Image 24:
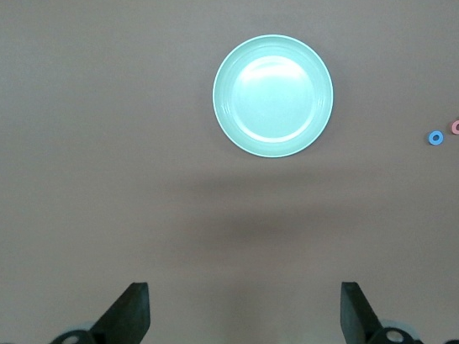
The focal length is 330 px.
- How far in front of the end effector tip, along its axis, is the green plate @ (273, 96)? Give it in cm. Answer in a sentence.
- In the gripper's forward direction, the gap from the tips to the green plate @ (273, 96) measures 40.4 centimeters.
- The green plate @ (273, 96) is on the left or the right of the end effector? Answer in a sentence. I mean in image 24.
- To grasp the green plate @ (273, 96), the jaws have to slide right.
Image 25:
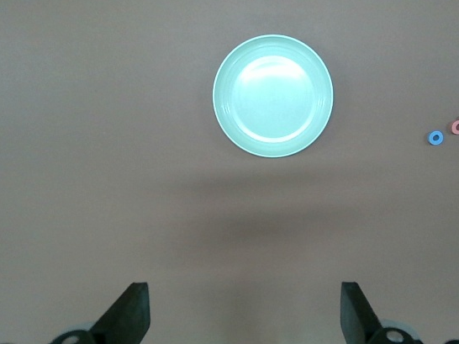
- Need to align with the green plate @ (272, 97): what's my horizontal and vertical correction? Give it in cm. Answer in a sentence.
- Getting the TCP in line with the green plate @ (272, 97) takes 2.0 centimeters to the right and 14.6 centimeters up.
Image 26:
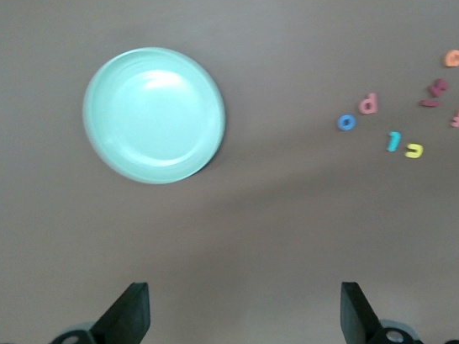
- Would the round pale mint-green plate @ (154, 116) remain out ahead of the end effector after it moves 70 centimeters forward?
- No.
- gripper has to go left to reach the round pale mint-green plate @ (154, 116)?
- Yes.
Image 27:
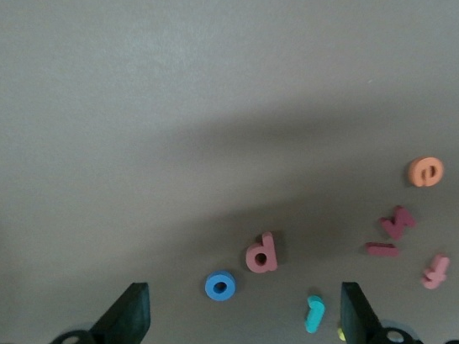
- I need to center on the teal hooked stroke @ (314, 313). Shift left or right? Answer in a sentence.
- With the gripper as reference, the teal hooked stroke @ (314, 313) sits to the right.
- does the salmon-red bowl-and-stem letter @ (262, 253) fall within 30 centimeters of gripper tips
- Yes.
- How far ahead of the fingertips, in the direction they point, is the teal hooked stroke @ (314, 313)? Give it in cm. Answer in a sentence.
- To be level with the teal hooked stroke @ (314, 313), the gripper must still advance 12.0 centimeters.
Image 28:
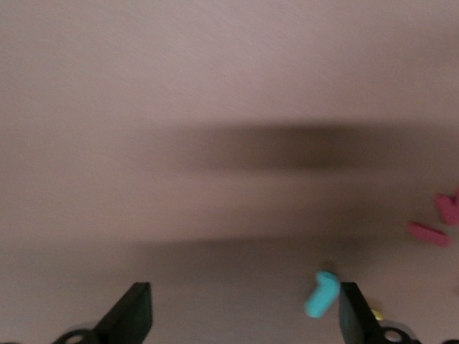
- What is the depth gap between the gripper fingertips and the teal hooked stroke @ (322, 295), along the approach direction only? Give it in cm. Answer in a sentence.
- Along the gripper's pointing direction, the teal hooked stroke @ (322, 295) lies ahead of the fingertips by 6.2 centimeters.
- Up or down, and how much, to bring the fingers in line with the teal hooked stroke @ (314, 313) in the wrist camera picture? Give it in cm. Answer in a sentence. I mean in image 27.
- The gripper's vertical error to the teal hooked stroke @ (314, 313), expressed in its own frame, is 8.0 centimeters down.
